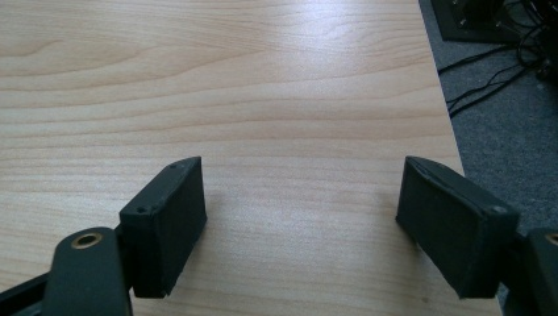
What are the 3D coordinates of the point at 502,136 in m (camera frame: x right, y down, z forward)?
(0.756, -0.072, 0.959)

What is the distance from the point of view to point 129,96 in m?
0.134

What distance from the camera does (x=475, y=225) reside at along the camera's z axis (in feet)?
0.201

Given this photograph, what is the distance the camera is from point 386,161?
11.7 centimetres

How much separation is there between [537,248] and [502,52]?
1.467 metres

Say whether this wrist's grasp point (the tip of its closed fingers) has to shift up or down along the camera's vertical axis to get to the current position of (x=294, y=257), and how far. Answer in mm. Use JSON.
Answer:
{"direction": "down", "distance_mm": 28}

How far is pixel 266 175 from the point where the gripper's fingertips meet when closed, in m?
0.014

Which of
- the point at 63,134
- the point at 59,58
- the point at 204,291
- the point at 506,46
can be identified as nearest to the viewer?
the point at 204,291

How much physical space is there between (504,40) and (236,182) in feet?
4.914

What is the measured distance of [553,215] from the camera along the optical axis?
0.822 metres

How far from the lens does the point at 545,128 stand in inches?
38.33

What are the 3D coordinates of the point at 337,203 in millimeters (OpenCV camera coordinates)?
(22, 17, 108)

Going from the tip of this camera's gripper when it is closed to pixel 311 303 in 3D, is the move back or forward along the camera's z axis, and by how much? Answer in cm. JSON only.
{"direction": "back", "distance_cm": 2.1}

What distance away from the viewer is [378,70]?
0.141 meters

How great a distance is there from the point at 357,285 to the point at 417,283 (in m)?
0.020

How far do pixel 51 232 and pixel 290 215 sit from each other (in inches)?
3.40

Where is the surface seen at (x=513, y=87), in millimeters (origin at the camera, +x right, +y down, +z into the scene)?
(883, -263, 1065)

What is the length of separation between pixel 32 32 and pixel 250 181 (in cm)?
15.4

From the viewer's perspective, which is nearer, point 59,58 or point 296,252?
point 296,252

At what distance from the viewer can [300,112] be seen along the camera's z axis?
0.129m

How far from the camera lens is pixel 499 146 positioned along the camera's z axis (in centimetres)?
93.8

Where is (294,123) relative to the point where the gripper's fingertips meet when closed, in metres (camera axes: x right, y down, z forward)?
(-0.002, -0.022, 0.014)

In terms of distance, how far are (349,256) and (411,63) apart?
102 millimetres

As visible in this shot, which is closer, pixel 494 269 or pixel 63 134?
pixel 494 269

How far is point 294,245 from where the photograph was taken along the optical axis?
10.0cm

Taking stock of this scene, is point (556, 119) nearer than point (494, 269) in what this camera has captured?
No

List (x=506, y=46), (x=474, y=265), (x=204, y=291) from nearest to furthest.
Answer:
1. (x=474, y=265)
2. (x=204, y=291)
3. (x=506, y=46)
